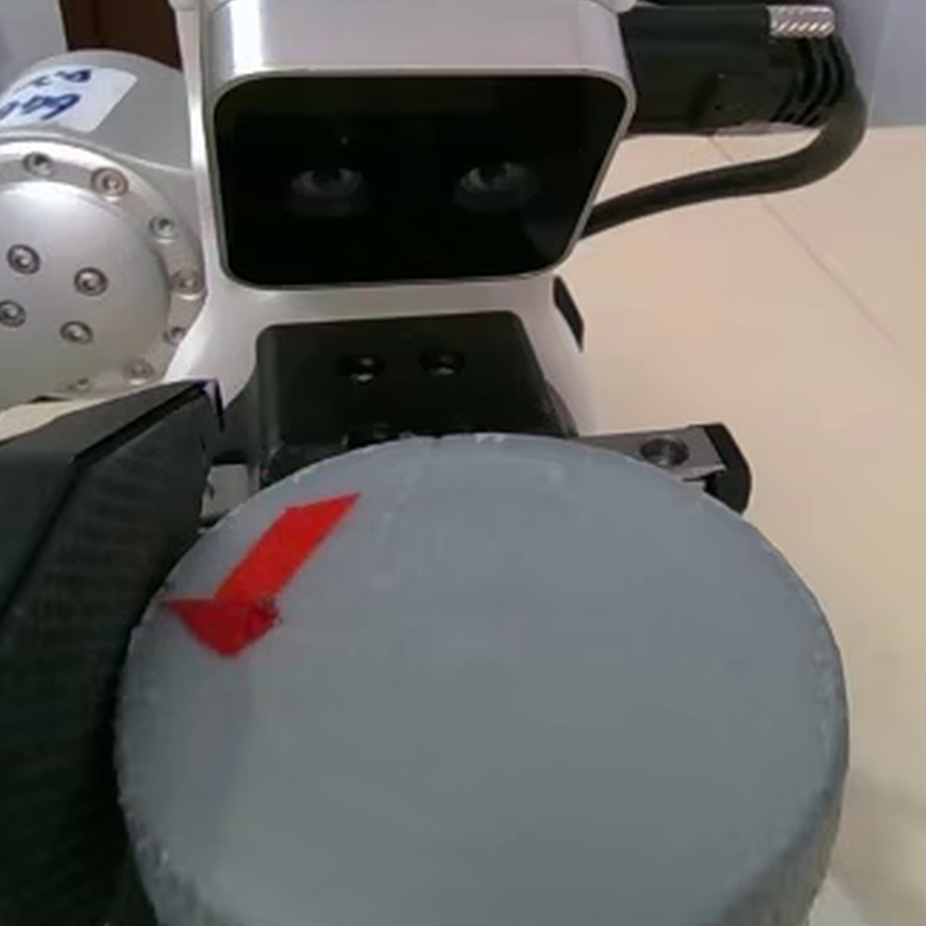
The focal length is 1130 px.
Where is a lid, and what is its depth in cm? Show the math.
Pixel: (491, 745)
Opposite edges: (118, 725), (844, 725)
Size in the image = 844 - 118 = 726 px
True size ≈ 4.7 cm
Depth = focal length * true size / size in the image = 1130 * 4.7 / 726 = 7.3 cm
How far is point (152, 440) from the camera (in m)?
0.08
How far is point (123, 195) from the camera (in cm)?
21.0
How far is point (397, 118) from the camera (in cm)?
11.3
